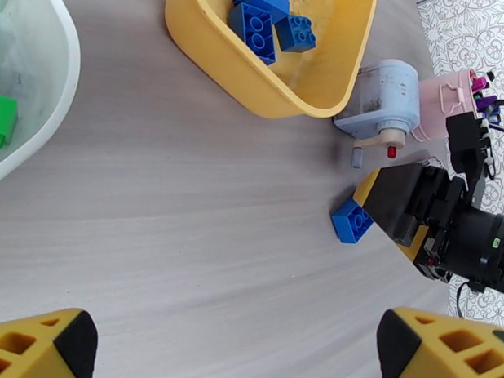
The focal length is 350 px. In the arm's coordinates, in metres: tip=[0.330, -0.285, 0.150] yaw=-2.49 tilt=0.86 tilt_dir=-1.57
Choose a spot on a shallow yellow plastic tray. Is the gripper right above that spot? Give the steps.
Shallow yellow plastic tray: at (192, 5)
Going straight down, the gripper lands at: (101, 278)
Offset right in the image: about 0.026 m
Offset up in the image: about 0.168 m
Image right, in the arm's axes = (cos(yaw), sin(yaw)) = (cos(-2.49), sin(-2.49)) = (-0.795, -0.606)
Image up, in the arm's axes = (-sin(yaw), cos(yaw)) = (0.606, -0.795)
Move = offset right * image right + offset up * image up = 0.026 * (-0.795, -0.606) + 0.168 * (0.606, -0.795) = (0.081, -0.149) m
New position = tip + move = (0.330, -0.285) + (0.081, -0.149) = (0.411, -0.434) m
Length of the move = sqrt(0.081^2 + (-0.149)^2) = 0.170 m
Lined up (within 0.02 m)? 0.170 >= 0.02, so no
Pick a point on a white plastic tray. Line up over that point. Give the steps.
White plastic tray: at (64, 53)
Going straight down, the gripper lands at: (101, 278)
Offset right in the image: about -0.044 m
Offset up in the image: about 0.113 m
Image right, in the arm's axes = (cos(yaw), sin(yaw)) = (cos(-2.49), sin(-2.49)) = (-0.795, -0.606)
Image up, in the arm's axes = (-sin(yaw), cos(yaw)) = (0.606, -0.795)
Move = offset right * image right + offset up * image up = -0.044 * (-0.795, -0.606) + 0.113 * (0.606, -0.795) = (0.103, -0.063) m
New position = tip + move = (0.330, -0.285) + (0.103, -0.063) = (0.433, -0.348) m
Length of the move = sqrt(0.103^2 + (-0.063)^2) = 0.121 m
Lined up already (within 0.02 m)? 0.121 >= 0.02, so no
